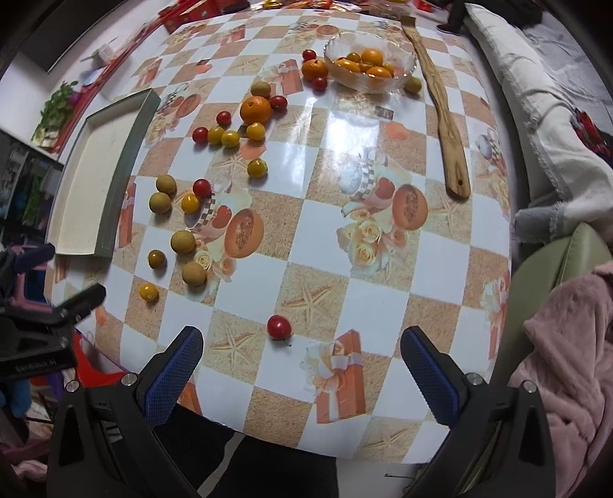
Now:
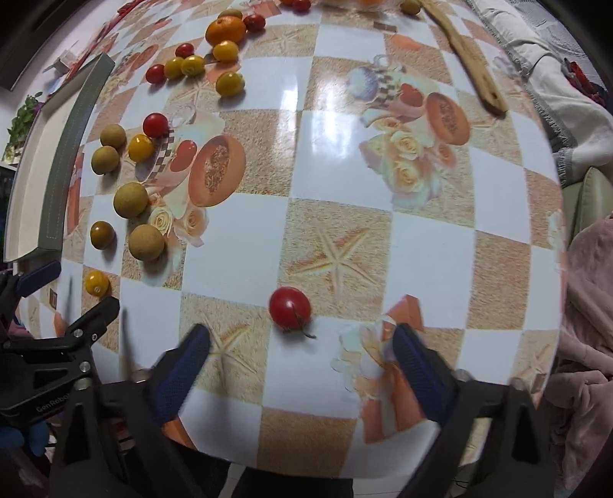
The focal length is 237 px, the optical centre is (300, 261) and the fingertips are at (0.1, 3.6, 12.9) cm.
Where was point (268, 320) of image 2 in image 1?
[266, 332]
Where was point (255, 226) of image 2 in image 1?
[265, 276]
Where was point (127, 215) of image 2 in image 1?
[178, 251]
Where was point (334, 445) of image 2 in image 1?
[296, 420]
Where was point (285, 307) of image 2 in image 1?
[276, 326]
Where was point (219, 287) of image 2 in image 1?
[237, 309]
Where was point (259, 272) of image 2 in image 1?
[263, 303]
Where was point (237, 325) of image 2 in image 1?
[246, 333]
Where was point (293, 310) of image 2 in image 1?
[280, 329]
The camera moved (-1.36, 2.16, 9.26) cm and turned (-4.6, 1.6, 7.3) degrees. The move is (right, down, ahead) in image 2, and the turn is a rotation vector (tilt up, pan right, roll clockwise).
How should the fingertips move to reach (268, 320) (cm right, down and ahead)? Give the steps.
Match in image 1: (266, 332)
Lens distortion: small
With the camera's turn undone = (266, 332) rotated by (4.6, -1.6, -7.3) degrees = (268, 316)
Parallax in y = 316 − 320 = -4 px, too small to triangulate
Depth by eye ≈ 13.5 cm
Right of the camera ≈ -1.9 cm
Down from the camera ≈ 3.5 cm
From the fingertips = (right, down, depth) − fingertips = (-1.9, 3.5, 13.5) − (0.1, 3.6, 12.9) = (-2.0, -0.1, 0.6) cm
Is that point where the fingertips would close? maybe
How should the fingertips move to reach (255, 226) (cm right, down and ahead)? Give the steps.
Match in image 1: (265, 276)
Lens distortion: small
With the camera's turn undone = (265, 276) rotated by (4.6, -1.6, -7.3) degrees = (259, 262)
Parallax in y = 262 − 226 = 36 px
Pixels from centre = 262 − 261 = 1 px
Depth = (focal length × move down − pixels from centre × move ahead) ÷ parallax = (237 × 2.16 − 1 × 9.26) ÷ 36 = (511.92 − 9.26) ÷ 36 = 502.66 ÷ 36 = 14.0 cm
Right of the camera = (x − centre x) × depth ÷ focal length = (255 − 300) × 14.0 ÷ 237 = -2.7 cm
Down from the camera = (y − centre y) × depth ÷ focal length = (226 − 261) × 14.0 ÷ 237 = -2.1 cm
From the fingertips = (right, down, depth) − fingertips = (-2.7, -2.1, 14.0) − (0.1, 3.6, 12.9) = (-2.8, -5.7, 1.1) cm
Is that point where the fingertips would close? no
